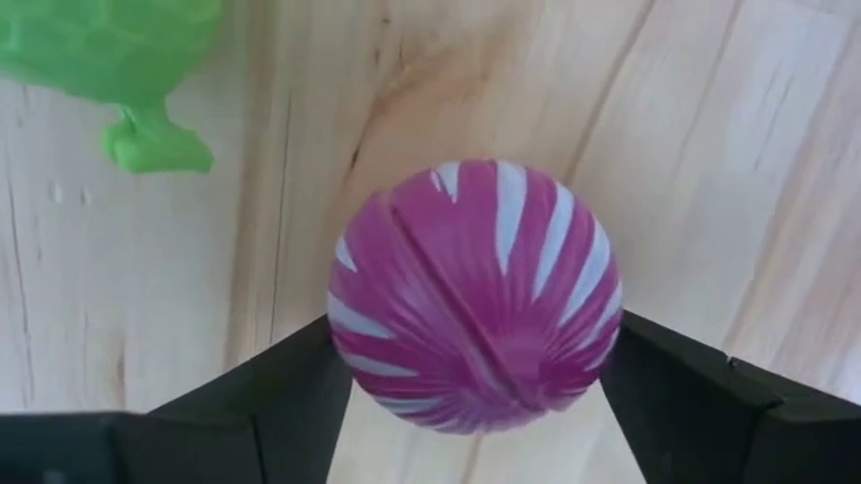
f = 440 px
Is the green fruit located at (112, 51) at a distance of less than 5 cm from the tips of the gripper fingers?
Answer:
no
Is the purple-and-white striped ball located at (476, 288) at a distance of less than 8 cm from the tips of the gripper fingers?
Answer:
yes
